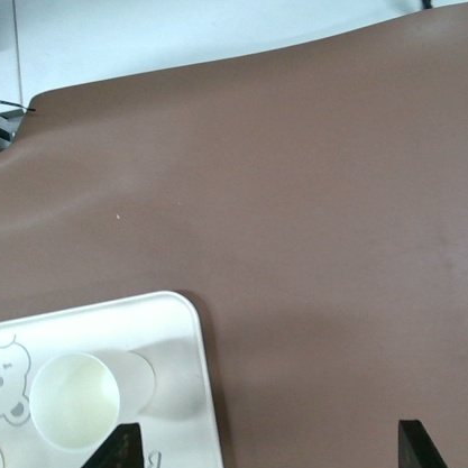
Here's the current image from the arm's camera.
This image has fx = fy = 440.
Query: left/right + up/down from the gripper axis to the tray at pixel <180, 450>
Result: left by 97 millimetres, down by 134 millimetres
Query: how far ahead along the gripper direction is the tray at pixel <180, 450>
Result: 225 millimetres
